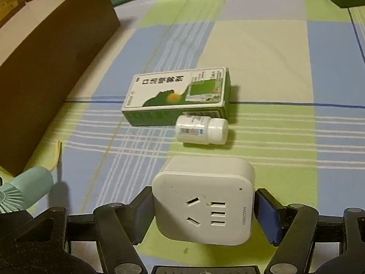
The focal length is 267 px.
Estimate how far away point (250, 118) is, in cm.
27.6
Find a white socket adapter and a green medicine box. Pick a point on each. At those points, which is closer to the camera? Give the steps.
White socket adapter: pixel (204, 206), depth ≈ 12.6 cm
Green medicine box: pixel (178, 96), depth ≈ 27.5 cm
Depths: 12.6 < 27.5
Answer: white socket adapter
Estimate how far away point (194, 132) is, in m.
0.25
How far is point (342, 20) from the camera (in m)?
0.35
